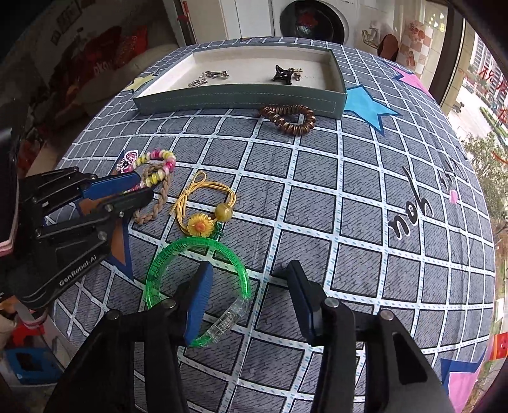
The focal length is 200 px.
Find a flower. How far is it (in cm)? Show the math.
Pixel: (200, 225)
Opposite edges: (187, 223), (213, 226)
Apparent size = sqrt((213 - 187)^2 + (226 - 223)^2) = 26 px
Physical size: about 1.9 cm
Depth = focal length * physical size / apparent size = 200 * 1.9 / 26 = 14.6 cm
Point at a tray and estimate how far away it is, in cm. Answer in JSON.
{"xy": [249, 88], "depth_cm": 18.0}
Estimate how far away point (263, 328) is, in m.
0.114
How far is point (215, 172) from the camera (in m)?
0.171
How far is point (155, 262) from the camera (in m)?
0.129
